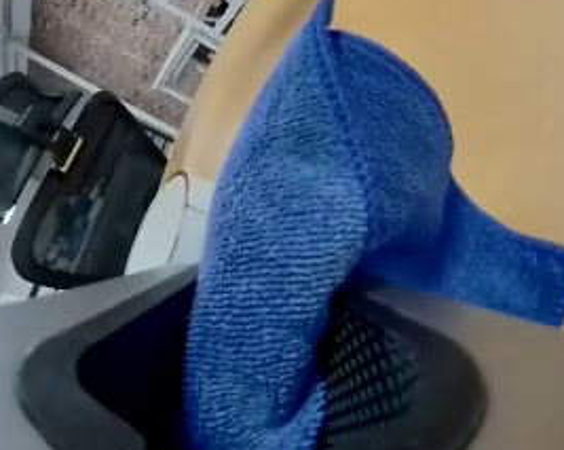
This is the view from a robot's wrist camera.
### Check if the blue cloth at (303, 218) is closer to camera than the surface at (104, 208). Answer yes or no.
Yes.

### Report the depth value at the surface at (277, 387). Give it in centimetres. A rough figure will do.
8

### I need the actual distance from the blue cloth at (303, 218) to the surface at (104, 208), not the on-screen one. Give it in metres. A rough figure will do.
0.78

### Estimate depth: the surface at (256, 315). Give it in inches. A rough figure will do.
3

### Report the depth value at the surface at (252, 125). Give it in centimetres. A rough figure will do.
8

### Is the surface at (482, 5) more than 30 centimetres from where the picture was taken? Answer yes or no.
No.

